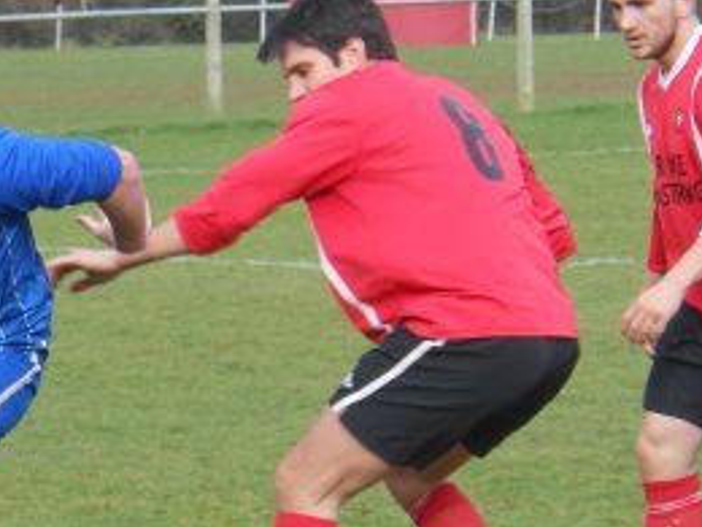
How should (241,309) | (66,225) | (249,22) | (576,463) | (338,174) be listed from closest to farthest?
1. (338,174)
2. (576,463)
3. (241,309)
4. (66,225)
5. (249,22)

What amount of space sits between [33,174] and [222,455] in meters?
7.97

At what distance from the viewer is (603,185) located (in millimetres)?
37170

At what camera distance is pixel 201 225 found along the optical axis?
10820mm

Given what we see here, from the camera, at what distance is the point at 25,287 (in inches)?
451

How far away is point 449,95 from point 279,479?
96cm

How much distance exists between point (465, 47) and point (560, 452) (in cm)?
5628

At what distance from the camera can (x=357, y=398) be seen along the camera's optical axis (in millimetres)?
11026

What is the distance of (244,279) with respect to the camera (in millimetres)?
29028

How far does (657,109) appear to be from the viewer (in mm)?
12497

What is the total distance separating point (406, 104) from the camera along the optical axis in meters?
11.0

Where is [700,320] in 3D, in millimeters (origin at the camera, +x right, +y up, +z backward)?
(895, -146, -12589)

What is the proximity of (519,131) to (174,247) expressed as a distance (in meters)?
36.7

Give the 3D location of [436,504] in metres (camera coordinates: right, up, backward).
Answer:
(0.20, -0.58, -11.73)

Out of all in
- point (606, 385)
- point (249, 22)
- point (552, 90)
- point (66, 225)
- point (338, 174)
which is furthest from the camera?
point (249, 22)

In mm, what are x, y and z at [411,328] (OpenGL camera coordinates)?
(136, -145, -10991)

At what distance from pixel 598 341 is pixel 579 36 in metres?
56.5

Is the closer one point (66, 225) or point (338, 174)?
point (338, 174)

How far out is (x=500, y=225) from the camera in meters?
11.1

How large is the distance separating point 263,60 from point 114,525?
441cm

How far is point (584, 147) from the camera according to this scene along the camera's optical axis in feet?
143

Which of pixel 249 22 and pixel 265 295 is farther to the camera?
pixel 249 22

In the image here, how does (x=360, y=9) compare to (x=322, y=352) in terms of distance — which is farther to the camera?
(x=322, y=352)
